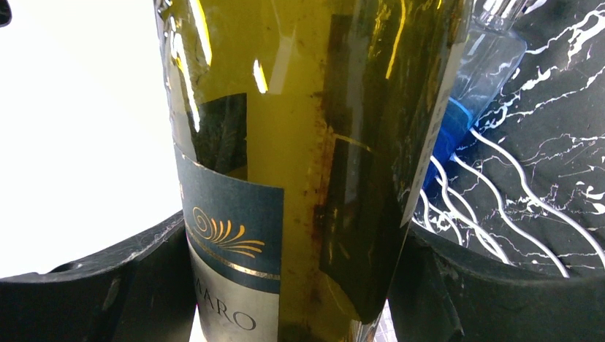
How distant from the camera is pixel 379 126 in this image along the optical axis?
0.065 m

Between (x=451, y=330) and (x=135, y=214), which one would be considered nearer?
(x=451, y=330)

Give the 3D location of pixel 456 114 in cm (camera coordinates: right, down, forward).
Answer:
(18.2, -6.8, 37.6)

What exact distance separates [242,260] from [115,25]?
0.626m

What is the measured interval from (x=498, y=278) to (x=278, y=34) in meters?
0.065

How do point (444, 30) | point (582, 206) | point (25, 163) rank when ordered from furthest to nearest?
point (25, 163), point (582, 206), point (444, 30)

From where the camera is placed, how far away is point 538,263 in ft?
1.026

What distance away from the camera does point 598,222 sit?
26.4 centimetres

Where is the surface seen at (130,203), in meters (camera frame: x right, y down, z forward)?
(-0.302, 0.056, 0.547)

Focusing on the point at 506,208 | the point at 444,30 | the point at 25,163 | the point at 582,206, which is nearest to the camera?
the point at 444,30

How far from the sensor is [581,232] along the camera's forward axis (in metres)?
0.265

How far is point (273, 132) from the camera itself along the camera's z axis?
6.5cm

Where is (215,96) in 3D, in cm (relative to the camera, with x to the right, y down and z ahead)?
(-1.8, -1.5, 6.4)

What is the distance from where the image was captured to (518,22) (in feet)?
1.043

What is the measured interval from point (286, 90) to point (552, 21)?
1.134ft

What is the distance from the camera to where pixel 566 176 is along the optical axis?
28.4 centimetres

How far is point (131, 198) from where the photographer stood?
0.548 m

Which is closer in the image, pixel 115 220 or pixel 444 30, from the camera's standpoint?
pixel 444 30

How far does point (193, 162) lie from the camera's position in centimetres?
7.4

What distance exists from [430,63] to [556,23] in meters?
0.321

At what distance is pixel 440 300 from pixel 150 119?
58.4 centimetres

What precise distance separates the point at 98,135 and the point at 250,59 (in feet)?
1.929
